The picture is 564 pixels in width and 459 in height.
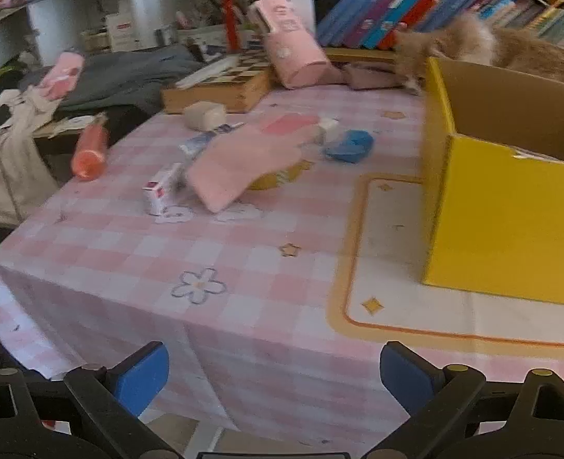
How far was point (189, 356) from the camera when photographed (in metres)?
0.285

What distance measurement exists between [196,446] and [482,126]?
0.911m

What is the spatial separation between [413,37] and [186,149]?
0.417m

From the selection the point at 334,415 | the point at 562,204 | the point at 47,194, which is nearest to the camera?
the point at 562,204

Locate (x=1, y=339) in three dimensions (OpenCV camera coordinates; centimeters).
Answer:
(-36.3, 13.6, 39.2)

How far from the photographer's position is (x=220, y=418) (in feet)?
1.182

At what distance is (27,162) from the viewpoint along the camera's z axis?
63.1cm

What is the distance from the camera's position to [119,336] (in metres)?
0.307

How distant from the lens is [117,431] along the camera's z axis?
5.9 cm

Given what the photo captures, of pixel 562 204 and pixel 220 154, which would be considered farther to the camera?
pixel 220 154

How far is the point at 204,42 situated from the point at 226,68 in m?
0.315

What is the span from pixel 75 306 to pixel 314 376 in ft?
0.709

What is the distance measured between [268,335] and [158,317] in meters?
0.084

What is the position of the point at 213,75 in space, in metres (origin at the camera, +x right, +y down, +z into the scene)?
(-0.110, -0.252, 0.594)

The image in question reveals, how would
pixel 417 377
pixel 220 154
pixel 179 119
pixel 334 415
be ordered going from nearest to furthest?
pixel 417 377, pixel 334 415, pixel 220 154, pixel 179 119

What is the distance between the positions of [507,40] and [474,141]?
18.40 inches

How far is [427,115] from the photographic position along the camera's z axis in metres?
0.345

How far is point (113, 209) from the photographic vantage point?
1.259 feet

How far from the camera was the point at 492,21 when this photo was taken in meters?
0.597

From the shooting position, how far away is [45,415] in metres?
0.071

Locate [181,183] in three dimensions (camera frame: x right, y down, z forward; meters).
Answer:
(-0.105, -0.049, 0.399)

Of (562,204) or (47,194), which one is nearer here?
(562,204)

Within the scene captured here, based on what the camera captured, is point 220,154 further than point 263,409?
Yes
